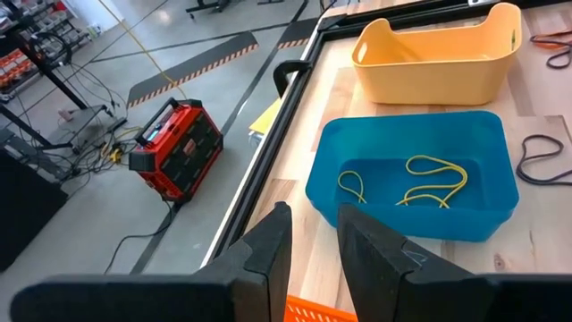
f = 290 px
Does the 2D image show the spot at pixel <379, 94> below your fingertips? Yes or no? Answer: no
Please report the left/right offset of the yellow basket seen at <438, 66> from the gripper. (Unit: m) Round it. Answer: right by 0.17 metres
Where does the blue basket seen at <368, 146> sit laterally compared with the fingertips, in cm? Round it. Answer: right by 9 centimetres
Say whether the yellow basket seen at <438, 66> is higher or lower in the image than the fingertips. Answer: higher
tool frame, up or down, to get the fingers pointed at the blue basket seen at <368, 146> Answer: down
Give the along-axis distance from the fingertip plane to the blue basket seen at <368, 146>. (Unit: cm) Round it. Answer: 27 centimetres
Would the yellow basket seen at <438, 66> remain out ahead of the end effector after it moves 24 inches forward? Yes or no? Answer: no
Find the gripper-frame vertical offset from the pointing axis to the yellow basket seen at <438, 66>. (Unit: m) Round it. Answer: up by 0.05 metres
